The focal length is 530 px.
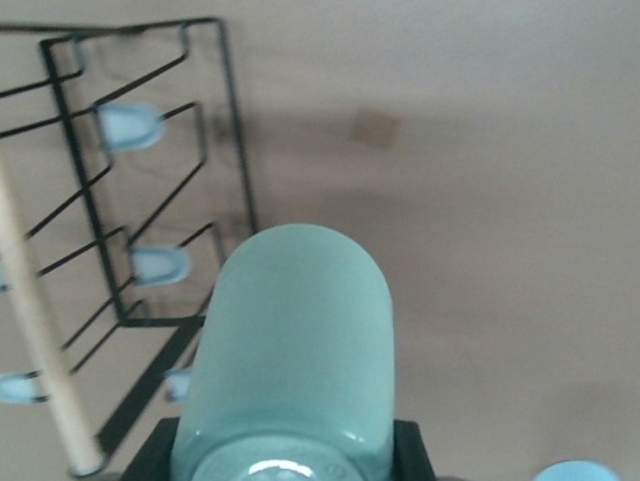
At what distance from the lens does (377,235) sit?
0.40 metres

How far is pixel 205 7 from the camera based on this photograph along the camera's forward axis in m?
0.35

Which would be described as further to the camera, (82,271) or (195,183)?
(82,271)

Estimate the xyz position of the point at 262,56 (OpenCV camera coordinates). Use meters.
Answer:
(-0.039, -0.124, 0.360)

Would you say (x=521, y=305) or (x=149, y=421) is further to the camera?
(x=149, y=421)

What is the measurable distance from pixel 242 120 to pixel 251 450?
0.29m

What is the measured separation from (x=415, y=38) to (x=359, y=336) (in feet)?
0.83

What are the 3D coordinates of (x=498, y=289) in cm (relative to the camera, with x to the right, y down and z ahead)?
(13.6, 3.7, 39.9)

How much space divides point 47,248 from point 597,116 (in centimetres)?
42.7

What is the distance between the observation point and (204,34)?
0.36 metres

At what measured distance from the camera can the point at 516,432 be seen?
1.458 ft

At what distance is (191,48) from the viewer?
364 mm

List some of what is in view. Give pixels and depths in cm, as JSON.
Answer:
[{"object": "holder", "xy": [160, 168], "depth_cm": 39.9}, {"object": "green cup", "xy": [291, 375], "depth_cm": 12.9}]

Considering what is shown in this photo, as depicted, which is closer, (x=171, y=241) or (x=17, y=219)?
(x=17, y=219)

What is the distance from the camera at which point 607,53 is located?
332mm

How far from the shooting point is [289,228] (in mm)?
191

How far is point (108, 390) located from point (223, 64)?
0.31 metres

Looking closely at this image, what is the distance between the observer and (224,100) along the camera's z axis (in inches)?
14.72
